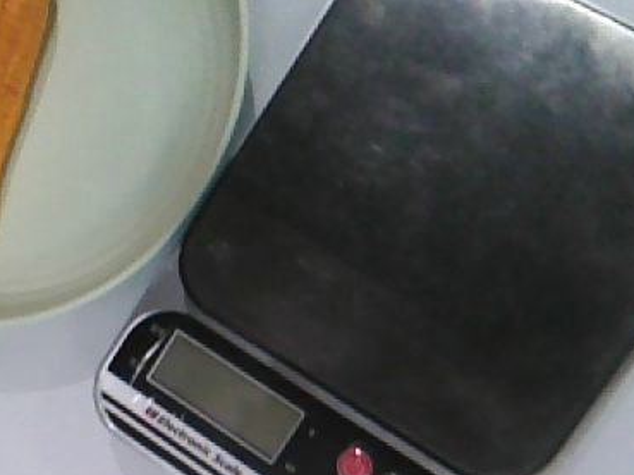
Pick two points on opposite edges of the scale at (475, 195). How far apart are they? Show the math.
True span ~ 13.5 cm
Edge pixels: (246, 139), (607, 385)
Span in the image = sqrt((607 - 246)**2 + (385 - 139)**2) = 437 px
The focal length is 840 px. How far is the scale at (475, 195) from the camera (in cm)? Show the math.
Distance from the camera = focal length * true span / span in the image = 840 * 13.5 / 437 = 25.9 cm
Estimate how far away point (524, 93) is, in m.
0.26
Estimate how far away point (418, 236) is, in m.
0.27
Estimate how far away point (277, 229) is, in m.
0.28
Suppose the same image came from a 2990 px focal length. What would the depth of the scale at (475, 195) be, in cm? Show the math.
Distance from the camera = focal length * true span / span in the image = 2990 * 13.5 / 437 = 92.4 cm
